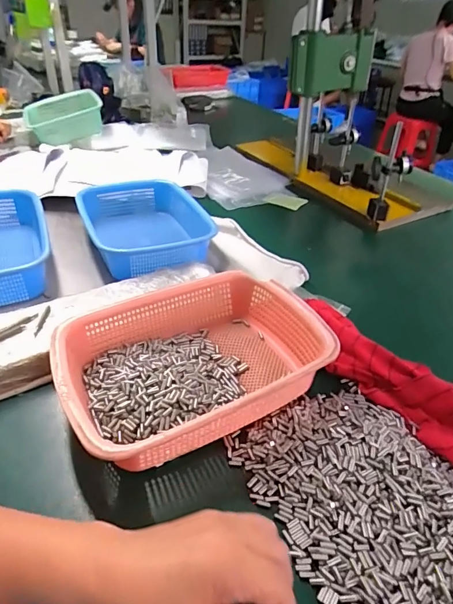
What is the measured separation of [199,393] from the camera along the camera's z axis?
0.47 metres

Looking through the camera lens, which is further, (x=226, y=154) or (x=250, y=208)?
(x=226, y=154)

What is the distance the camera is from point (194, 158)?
3.447ft

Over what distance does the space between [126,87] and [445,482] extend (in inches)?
66.97

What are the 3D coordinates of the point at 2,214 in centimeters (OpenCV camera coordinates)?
(-41.3, -16.1, 76.8)

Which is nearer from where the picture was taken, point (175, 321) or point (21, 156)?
point (175, 321)

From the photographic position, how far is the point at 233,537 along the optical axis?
266 millimetres

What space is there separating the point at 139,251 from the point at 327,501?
428mm

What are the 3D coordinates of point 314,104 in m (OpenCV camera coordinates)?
(0.214, -0.479, 1.009)

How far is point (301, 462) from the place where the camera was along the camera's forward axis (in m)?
0.42

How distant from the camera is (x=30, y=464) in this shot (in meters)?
0.42

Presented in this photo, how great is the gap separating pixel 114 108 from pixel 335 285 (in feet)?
3.68

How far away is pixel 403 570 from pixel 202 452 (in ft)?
0.67

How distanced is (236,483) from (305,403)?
12.6 cm

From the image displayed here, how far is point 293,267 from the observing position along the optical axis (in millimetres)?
717

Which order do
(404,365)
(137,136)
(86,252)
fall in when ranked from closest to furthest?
(404,365), (86,252), (137,136)

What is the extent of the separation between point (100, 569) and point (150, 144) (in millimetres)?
1196

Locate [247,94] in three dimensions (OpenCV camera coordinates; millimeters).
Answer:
(123, -1212, 2429)

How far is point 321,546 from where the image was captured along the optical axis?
363 mm

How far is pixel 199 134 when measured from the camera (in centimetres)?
130.5

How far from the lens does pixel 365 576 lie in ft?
1.13

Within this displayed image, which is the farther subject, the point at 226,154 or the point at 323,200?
the point at 226,154

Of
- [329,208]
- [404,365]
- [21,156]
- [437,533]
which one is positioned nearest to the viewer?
[437,533]
